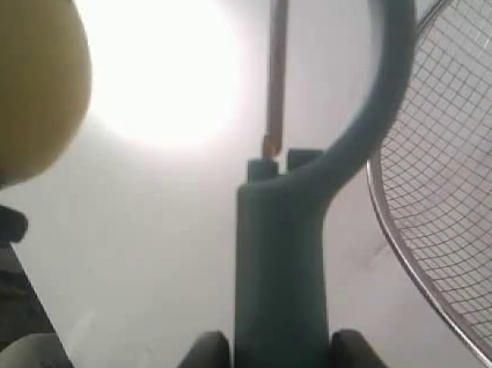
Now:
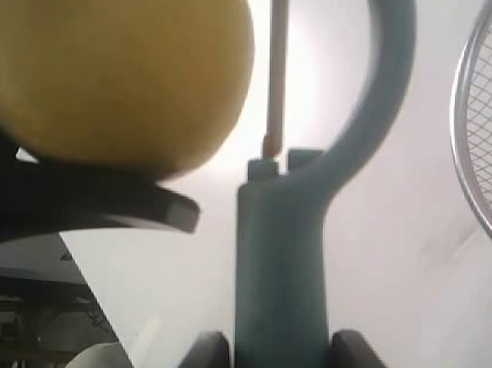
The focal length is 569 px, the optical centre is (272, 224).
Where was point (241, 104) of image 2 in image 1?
moved
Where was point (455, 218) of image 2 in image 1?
[372, 230]
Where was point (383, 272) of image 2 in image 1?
hidden
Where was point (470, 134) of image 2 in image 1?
[383, 158]
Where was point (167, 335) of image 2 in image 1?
[102, 326]
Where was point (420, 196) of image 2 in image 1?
[344, 208]
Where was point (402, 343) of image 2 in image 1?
hidden
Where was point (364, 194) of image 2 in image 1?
hidden
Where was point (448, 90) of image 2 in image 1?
hidden
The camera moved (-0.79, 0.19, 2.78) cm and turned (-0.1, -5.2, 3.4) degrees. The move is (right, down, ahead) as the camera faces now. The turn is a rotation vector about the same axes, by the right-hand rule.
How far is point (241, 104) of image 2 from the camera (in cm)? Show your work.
In image 1: it moved, so can't triangulate
Depth ≈ 12.2 cm
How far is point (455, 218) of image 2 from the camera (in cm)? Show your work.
In image 1: (372, 230)
Lens distortion: small
With the camera's turn undone = (372, 230) rotated by (0.1, 5.2, -3.4) degrees = (426, 222)
Disparity in x = 426 - 455 = -29 px
Pixels from centre = 426 - 272 = 154 px
Depth = (focal length × move right - pixels from centre × move ahead) / disparity = (569 × (-0.79) - 154 × 2.78) / (-29) = (-449.51 - 428.12) / (-29) = -877.63 / (-29) = 30.3 cm
